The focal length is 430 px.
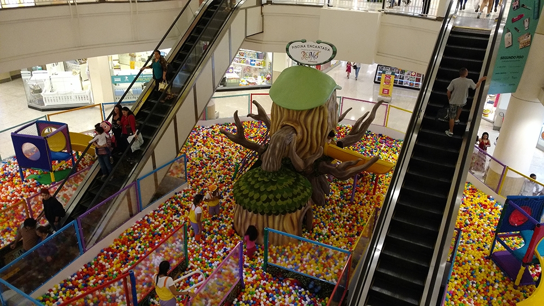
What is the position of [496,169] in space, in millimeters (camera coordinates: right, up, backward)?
(5630, -409, -10695)

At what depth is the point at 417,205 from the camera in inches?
282

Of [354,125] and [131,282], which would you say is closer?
[131,282]

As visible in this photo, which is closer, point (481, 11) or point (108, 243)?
point (108, 243)

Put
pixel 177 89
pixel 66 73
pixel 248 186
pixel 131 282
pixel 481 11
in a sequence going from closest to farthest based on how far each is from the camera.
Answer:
1. pixel 131 282
2. pixel 248 186
3. pixel 177 89
4. pixel 481 11
5. pixel 66 73

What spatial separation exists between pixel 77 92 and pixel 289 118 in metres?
11.9

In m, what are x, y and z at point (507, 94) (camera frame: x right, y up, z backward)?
(9.31, 2.30, -16.88)

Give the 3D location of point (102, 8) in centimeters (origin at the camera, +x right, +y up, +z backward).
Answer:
(-482, 412, -1213)

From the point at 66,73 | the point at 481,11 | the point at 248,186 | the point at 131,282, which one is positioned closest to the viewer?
the point at 131,282

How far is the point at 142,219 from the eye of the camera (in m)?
9.66

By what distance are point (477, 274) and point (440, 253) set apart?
2793 mm

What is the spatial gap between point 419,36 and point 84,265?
1000 centimetres

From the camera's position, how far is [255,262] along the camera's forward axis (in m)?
8.48

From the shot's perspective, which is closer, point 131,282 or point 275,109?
point 131,282

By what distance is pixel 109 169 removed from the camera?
9.11 metres

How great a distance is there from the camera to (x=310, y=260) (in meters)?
7.62

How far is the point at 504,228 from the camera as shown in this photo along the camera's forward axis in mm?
8539

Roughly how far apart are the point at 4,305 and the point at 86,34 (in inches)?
323

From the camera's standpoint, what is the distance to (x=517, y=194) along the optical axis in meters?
10.2

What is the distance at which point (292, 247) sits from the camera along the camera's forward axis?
770 centimetres

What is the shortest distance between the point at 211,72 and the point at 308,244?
555cm

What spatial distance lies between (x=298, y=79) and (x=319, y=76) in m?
0.44

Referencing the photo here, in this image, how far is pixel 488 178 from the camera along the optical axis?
436 inches
